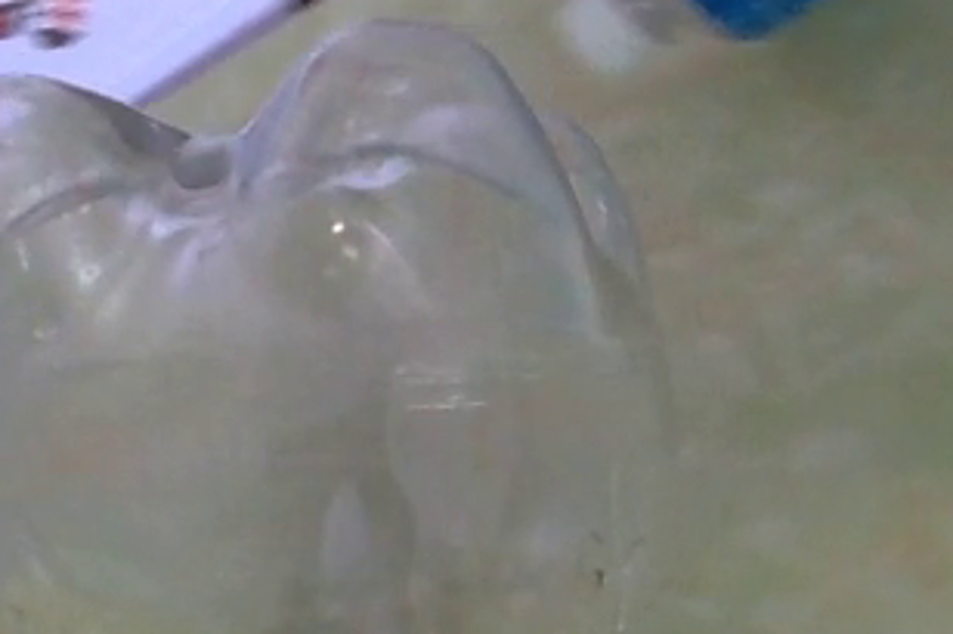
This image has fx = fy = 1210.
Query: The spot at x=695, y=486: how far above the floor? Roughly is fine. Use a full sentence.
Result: Measured up from the floor, the spot at x=695, y=486 is at 0 cm.
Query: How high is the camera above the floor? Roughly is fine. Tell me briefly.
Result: The camera is 32 cm above the floor.
